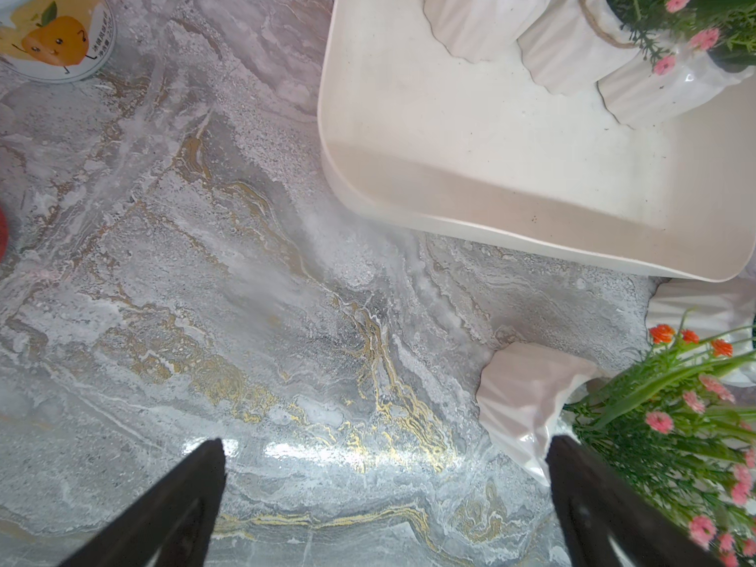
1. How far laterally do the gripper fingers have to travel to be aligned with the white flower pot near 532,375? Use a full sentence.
Compared with the fingertips, the white flower pot near 532,375 sits off to the side by 4.1 in to the right.
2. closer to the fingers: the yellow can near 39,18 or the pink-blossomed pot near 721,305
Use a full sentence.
Of the two candidates, the yellow can near 39,18 and the pink-blossomed pot near 721,305, the one nearest the TCP is the yellow can.
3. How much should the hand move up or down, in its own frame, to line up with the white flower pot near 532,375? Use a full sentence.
The gripper's vertical error to the white flower pot near 532,375, expressed in its own frame, is 3.5 in down.
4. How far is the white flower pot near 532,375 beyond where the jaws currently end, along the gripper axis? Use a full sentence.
Moving straight along its axis, the tool tip reaches the level of the white flower pot near 532,375 after 4.7 in.
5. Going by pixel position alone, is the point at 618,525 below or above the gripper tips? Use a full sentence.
The point at 618,525 appears below the gripper tips in the picture.
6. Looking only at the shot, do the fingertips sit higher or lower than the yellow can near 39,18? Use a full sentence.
In the shot, the fingertips appear lower than the yellow can near 39,18.
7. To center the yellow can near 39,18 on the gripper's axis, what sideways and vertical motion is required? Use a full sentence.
In the gripper's frame, pointing the fingers straight at the yellow can near 39,18 calls for a shift of 7.2 in to the left and 4.6 in up.
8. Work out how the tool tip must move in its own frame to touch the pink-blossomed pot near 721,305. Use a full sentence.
In the end effector's own frame, reaching the pink-blossomed pot near 721,305 takes a move of 11.3 in to the right, 2.8 in down and 7.0 in forward.
